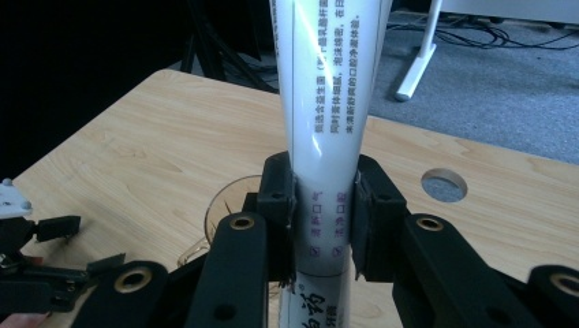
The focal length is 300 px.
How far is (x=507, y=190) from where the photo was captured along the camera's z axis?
33.2 centimetres

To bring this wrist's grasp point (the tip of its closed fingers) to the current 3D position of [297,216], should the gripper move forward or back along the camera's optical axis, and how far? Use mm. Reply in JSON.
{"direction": "back", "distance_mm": 21}

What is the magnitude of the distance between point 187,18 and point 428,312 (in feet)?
4.831

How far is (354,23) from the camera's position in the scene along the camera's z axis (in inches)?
2.83

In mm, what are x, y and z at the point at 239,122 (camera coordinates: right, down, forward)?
(-77, -64, 461)

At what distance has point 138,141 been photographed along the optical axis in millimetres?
460

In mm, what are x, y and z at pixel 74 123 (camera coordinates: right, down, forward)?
(-736, -137, 1011)

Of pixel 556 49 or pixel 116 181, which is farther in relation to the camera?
pixel 556 49

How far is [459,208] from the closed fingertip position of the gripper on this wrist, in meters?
0.281

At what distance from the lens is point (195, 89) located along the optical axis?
53.5cm

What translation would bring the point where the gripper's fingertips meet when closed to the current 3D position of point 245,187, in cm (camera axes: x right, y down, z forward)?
(-4.7, 1.5, 14.6)

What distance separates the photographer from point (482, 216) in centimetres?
31.5

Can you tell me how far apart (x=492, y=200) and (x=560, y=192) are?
74mm

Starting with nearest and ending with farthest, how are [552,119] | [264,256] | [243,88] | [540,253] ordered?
[264,256]
[540,253]
[243,88]
[552,119]

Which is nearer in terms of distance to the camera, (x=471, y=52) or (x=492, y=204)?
(x=492, y=204)

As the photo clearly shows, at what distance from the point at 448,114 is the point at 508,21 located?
94.7cm

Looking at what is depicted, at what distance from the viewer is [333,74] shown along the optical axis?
7.6 centimetres

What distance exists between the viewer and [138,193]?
39.2 centimetres

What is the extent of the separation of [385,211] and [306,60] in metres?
0.043

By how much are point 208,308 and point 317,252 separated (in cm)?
4.9

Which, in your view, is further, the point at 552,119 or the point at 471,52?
the point at 471,52

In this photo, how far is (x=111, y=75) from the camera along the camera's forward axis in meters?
1.091

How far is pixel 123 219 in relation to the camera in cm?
36.8

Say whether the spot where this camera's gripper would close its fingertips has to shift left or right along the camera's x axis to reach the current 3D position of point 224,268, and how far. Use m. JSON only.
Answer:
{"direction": "left", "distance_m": 0.021}

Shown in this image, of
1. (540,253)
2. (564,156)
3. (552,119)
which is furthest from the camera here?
(552,119)

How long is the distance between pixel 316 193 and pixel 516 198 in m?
0.341

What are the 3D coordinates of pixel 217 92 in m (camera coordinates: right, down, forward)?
(-0.125, -0.125, 0.521)
